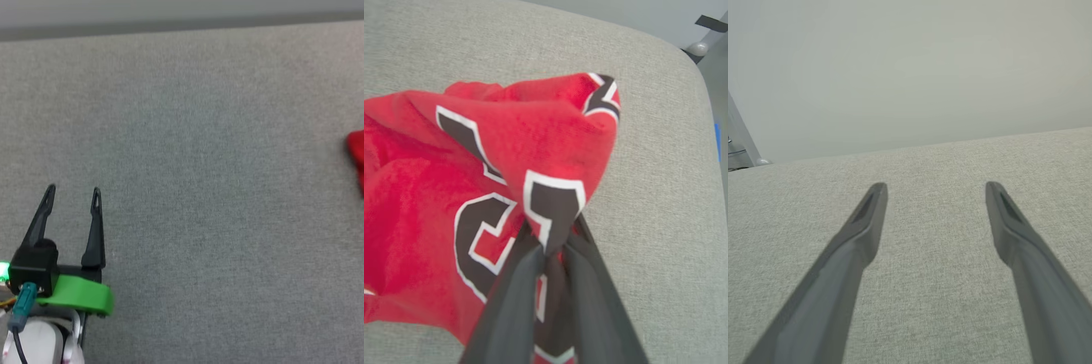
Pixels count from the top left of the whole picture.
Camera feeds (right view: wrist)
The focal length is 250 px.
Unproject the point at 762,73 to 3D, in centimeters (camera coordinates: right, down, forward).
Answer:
(-31.8, -23.6, 53.8)

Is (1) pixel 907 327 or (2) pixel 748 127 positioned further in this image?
(2) pixel 748 127

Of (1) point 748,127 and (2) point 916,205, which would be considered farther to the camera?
(1) point 748,127

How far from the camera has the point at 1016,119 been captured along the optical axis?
23.89 inches

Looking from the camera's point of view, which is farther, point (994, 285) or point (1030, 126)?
point (1030, 126)

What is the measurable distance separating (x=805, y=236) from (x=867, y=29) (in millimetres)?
434

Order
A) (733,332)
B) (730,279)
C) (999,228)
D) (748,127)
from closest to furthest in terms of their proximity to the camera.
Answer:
1. (999,228)
2. (733,332)
3. (730,279)
4. (748,127)

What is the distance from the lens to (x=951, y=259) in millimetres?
204

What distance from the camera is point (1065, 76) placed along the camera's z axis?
544 mm

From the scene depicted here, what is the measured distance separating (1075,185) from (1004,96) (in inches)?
14.97

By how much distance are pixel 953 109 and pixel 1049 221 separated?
0.426m

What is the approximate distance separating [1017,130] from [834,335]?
0.662 m

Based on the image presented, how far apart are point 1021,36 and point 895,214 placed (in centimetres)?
48.9

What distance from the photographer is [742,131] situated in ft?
2.048

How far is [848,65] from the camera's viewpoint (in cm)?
52.9

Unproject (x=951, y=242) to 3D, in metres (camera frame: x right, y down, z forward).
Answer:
(0.037, 0.053, 0.218)

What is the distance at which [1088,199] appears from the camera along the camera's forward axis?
0.239 metres

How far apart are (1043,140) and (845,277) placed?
0.387 m

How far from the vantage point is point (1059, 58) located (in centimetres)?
52.0

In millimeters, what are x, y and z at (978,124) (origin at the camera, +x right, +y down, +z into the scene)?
(176, -148, 616)

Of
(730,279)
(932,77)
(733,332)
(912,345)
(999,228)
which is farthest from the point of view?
(932,77)

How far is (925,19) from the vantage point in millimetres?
478

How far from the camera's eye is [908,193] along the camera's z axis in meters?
0.281
